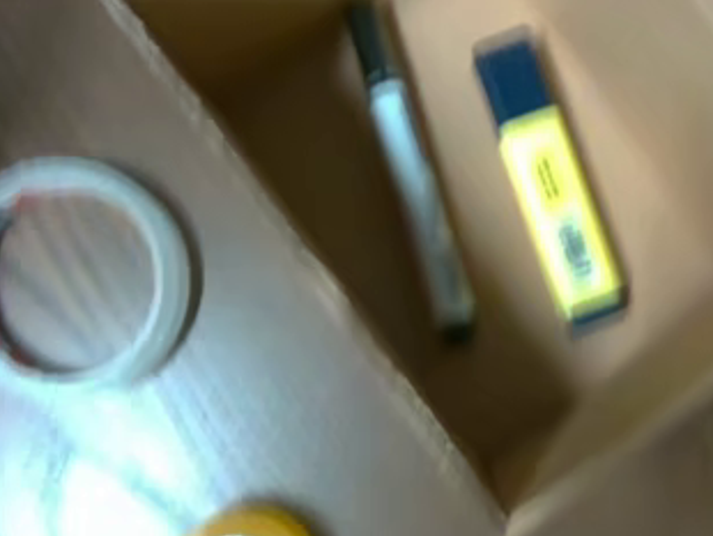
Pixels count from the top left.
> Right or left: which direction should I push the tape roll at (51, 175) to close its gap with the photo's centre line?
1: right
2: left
1: right
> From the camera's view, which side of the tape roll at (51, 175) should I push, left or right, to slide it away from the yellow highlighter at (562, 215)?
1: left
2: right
2: right
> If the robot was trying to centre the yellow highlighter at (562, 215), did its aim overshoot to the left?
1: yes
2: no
1: yes
